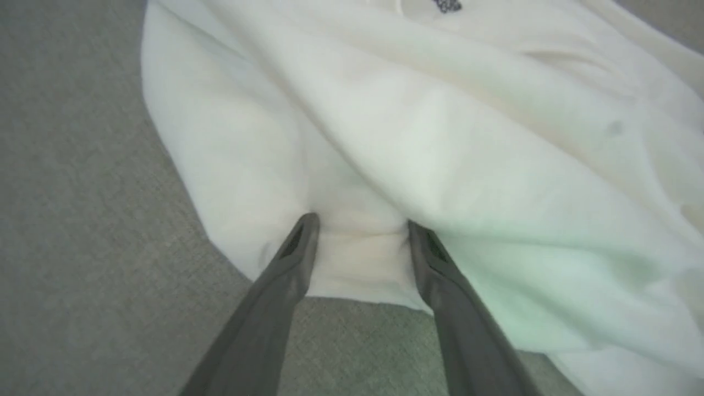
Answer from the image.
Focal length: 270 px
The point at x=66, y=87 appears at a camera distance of 95 mm.
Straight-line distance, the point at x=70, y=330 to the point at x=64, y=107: 78 mm.
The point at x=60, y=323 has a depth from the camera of 83 mm.
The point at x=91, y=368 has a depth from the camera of 81 mm.
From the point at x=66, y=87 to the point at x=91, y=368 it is 99 mm.
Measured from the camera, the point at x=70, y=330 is 83 mm away.
